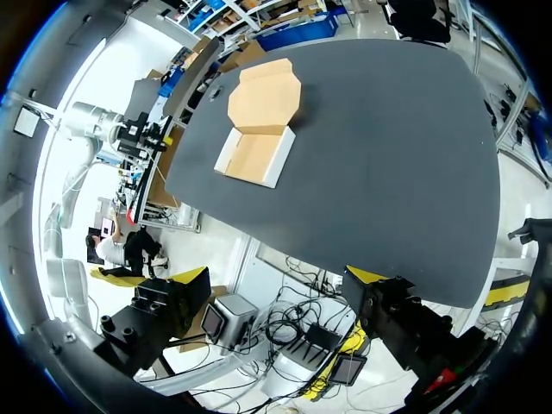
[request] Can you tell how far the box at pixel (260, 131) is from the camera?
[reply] About 460mm.
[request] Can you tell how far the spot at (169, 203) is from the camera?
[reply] About 1566mm.
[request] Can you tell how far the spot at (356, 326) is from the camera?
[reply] About 796mm.
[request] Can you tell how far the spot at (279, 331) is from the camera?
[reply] About 963mm.
